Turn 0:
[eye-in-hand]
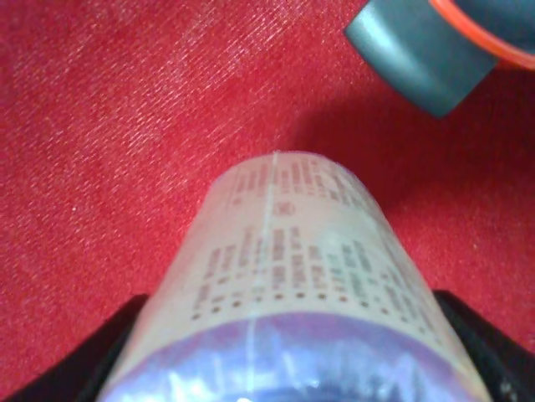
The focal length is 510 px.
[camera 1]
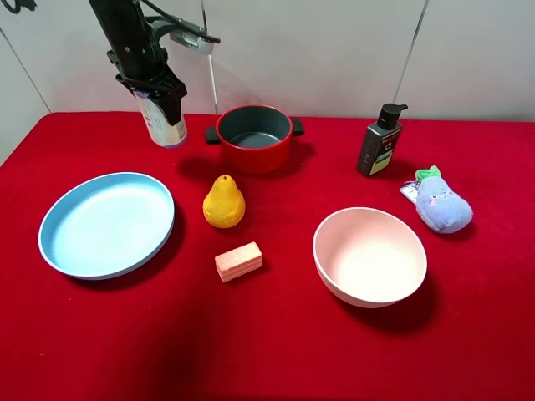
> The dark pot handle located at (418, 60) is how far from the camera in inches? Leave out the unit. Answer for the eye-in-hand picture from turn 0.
6.3
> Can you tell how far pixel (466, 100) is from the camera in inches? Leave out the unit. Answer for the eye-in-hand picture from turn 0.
9.0
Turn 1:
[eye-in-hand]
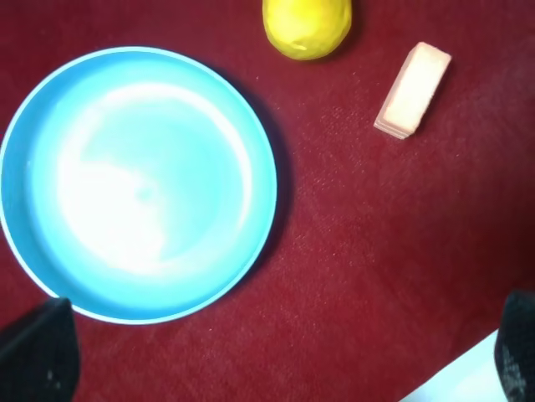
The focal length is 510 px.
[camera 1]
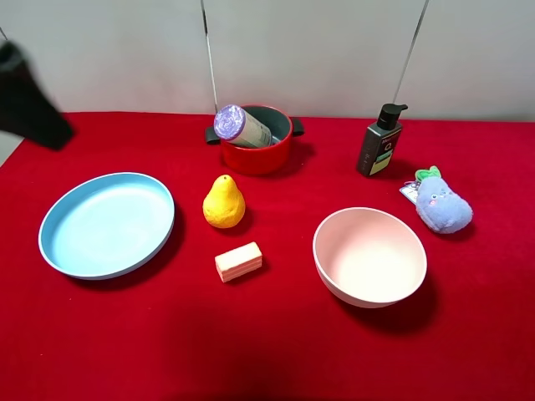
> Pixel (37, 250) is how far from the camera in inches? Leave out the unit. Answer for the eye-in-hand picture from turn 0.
9.9
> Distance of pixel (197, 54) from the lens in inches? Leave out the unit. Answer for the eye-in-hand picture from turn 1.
16.4
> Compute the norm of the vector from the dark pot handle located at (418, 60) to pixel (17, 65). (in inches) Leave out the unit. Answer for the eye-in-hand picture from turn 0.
6.8
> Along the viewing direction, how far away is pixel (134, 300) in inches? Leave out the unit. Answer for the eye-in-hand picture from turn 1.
16.0
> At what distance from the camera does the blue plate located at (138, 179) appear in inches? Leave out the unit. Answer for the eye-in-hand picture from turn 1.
16.3
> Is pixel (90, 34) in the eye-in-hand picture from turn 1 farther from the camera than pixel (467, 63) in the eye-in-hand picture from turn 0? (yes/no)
yes
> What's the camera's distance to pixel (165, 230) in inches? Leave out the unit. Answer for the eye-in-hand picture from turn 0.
9.8
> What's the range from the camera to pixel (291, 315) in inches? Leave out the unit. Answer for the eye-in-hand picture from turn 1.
16.4
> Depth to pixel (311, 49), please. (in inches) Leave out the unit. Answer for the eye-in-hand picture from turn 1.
15.0
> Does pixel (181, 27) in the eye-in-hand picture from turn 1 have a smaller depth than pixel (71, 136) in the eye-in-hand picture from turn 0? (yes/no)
no
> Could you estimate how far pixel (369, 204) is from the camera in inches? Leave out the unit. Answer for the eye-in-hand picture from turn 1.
16.4
